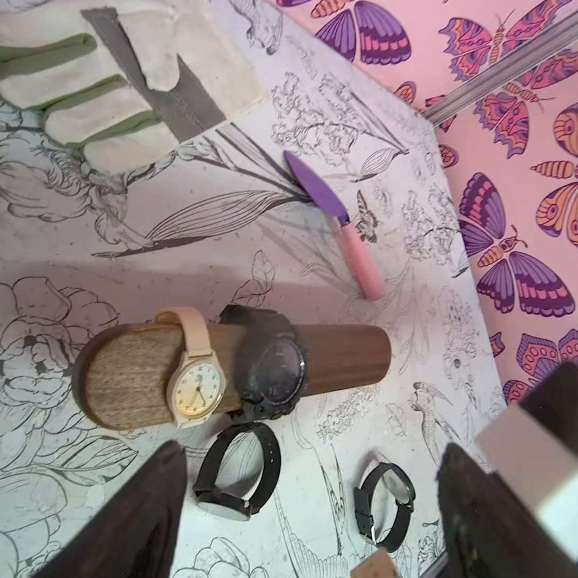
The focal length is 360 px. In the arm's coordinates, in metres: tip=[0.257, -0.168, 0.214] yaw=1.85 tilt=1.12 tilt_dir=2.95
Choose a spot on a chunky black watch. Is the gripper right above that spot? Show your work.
Chunky black watch: at (272, 372)
Spot straight below the gripper: (94, 456)
Offset right in the picture ≈ 0.062 m
Offset up in the picture ≈ 0.043 m
Picture right, in the arm's axes = (cos(yaw), sin(yaw)) = (cos(1.85), sin(1.85)) = (-0.276, 0.961)
Picture up, in the arm's axes = (-sin(yaw), cos(yaw)) = (-0.961, -0.276)
Move = offset right × picture right + offset up × picture up = 0.062 × (-0.276, 0.961) + 0.043 × (-0.961, -0.276) = (-0.058, 0.048) m
Target = tip + move = (0.257, -0.168) + (-0.058, 0.048) = (0.199, -0.120) m
Distance to move = √((-0.058)² + 0.048²) = 0.075 m
Lined up (within 0.02 m)? 0.075 ≥ 0.02, so no
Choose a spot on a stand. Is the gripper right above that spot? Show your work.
Stand: at (351, 359)
Spot straight below the gripper: (94, 456)
Offset right in the picture ≈ 0.156 m
Offset up in the picture ≈ 0.068 m
Picture right, in the arm's axes = (cos(yaw), sin(yaw)) = (cos(1.85), sin(1.85)) = (-0.276, 0.961)
Picture up, in the arm's axes = (-sin(yaw), cos(yaw)) = (-0.961, -0.276)
Move = offset right × picture right + offset up × picture up = 0.156 × (-0.276, 0.961) + 0.068 × (-0.961, -0.276) = (-0.108, 0.131) m
Target = tip + move = (0.257, -0.168) + (-0.108, 0.131) = (0.149, -0.037) m
Distance to move = √((-0.108)² + 0.131²) = 0.170 m
Lined up (within 0.02 m)? 0.170 ≥ 0.02, so no
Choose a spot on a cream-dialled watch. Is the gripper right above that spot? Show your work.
Cream-dialled watch: at (195, 387)
Spot straight below the gripper: (94, 456)
Offset right in the picture ≈ 0.019 m
Offset up in the picture ≈ 0.032 m
Picture right, in the arm's axes = (cos(yaw), sin(yaw)) = (cos(1.85), sin(1.85)) = (-0.276, 0.961)
Picture up, in the arm's axes = (-sin(yaw), cos(yaw)) = (-0.961, -0.276)
Move = offset right × picture right + offset up × picture up = 0.019 × (-0.276, 0.961) + 0.032 × (-0.961, -0.276) = (-0.036, 0.009) m
Target = tip + move = (0.257, -0.168) + (-0.036, 0.009) = (0.221, -0.159) m
Distance to move = √((-0.036)² + 0.009²) = 0.037 m
Lined up (within 0.02 m)? 0.037 ≥ 0.02, so no
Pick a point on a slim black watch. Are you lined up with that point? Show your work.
Slim black watch: at (220, 504)
Spot straight below the gripper: (94, 456)
Offset right in the picture ≈ 0.075 m
Offset up in the picture ≈ -0.027 m
Picture right, in the arm's axes = (cos(yaw), sin(yaw)) = (cos(1.85), sin(1.85)) = (-0.276, 0.961)
Picture up, in the arm's axes = (-sin(yaw), cos(yaw)) = (-0.961, -0.276)
Move = offset right × picture right + offset up × picture up = 0.075 × (-0.276, 0.961) + (-0.027) × (-0.961, -0.276) = (0.005, 0.080) m
Target = tip + move = (0.257, -0.168) + (0.005, 0.080) = (0.262, -0.088) m
Distance to move = √(0.005² + 0.080²) = 0.080 m
Lined up (within 0.02 m)? 0.080 ≥ 0.02, so no
